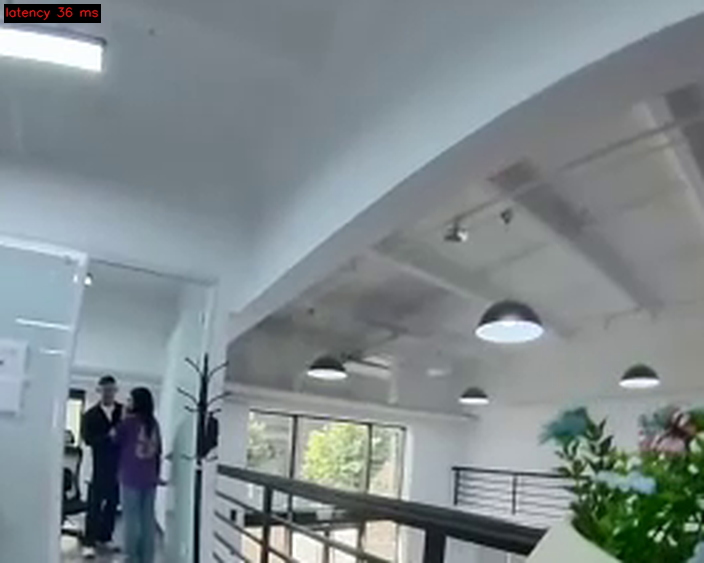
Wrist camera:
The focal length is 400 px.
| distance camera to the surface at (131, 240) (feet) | 9.6 |
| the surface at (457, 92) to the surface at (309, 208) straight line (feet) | 3.7 |
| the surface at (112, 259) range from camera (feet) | 9.2 |
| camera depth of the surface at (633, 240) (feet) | 13.8 |
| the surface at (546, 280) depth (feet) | 16.8 |
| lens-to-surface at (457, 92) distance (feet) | 5.1 |
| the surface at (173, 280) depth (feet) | 10.0 |
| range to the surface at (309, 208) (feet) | 8.0 |
